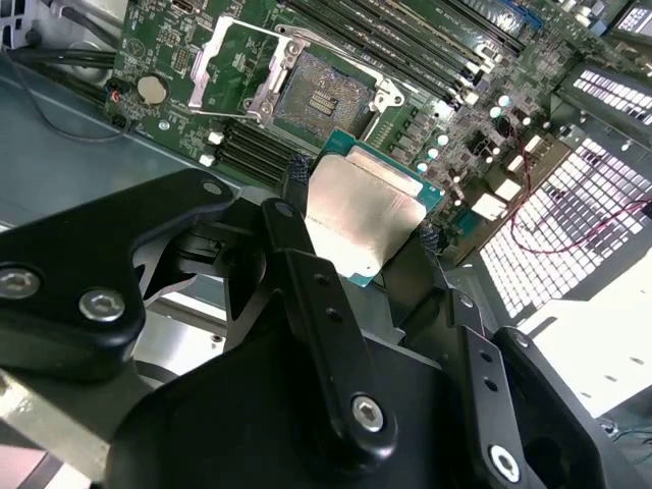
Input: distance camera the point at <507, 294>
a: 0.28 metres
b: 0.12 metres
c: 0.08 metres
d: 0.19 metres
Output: a
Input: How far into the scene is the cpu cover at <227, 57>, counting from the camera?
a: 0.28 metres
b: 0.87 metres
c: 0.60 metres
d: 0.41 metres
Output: a
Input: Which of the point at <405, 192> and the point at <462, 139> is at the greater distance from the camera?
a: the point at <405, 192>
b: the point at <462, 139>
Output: b
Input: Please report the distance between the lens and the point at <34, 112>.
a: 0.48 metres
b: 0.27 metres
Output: b
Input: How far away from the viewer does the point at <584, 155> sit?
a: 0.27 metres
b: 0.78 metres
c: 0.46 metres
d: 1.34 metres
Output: a
